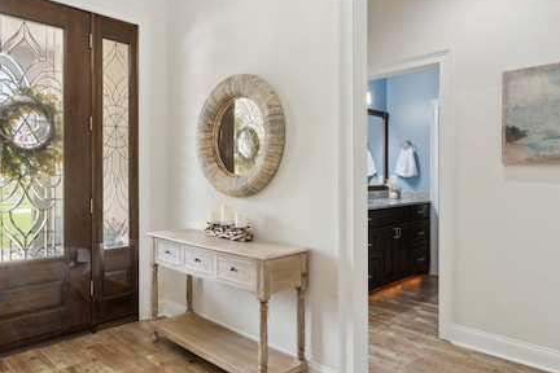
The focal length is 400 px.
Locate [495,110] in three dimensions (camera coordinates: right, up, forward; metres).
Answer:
(1.47, 0.52, 2.94)

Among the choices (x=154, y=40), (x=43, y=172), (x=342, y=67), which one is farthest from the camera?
(x=154, y=40)

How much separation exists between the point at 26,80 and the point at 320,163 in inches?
82.4

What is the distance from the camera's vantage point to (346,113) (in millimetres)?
2202

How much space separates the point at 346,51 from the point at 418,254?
330 cm

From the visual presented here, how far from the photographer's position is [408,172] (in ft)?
17.3

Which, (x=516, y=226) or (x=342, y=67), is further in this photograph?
(x=516, y=226)

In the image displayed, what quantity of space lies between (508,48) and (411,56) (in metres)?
0.67

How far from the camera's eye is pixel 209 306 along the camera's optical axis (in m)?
3.07

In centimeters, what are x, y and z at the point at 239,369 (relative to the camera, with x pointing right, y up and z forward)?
(-23, -102, 222)

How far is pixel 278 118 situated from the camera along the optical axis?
2477 millimetres

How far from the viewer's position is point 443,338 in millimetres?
3115

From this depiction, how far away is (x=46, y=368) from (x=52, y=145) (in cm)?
149

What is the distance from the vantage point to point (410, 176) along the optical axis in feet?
17.4

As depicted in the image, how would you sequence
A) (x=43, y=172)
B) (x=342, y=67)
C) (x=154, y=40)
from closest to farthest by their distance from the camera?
1. (x=342, y=67)
2. (x=43, y=172)
3. (x=154, y=40)

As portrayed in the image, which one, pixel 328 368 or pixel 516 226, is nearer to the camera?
pixel 328 368

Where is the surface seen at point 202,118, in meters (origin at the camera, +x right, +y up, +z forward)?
(-0.59, 0.51, 2.95)

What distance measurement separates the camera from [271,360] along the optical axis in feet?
7.74

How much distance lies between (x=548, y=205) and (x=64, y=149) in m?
3.29

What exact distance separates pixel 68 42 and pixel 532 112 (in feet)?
10.6

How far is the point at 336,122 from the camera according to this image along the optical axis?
7.34ft

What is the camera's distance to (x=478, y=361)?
2.80 m
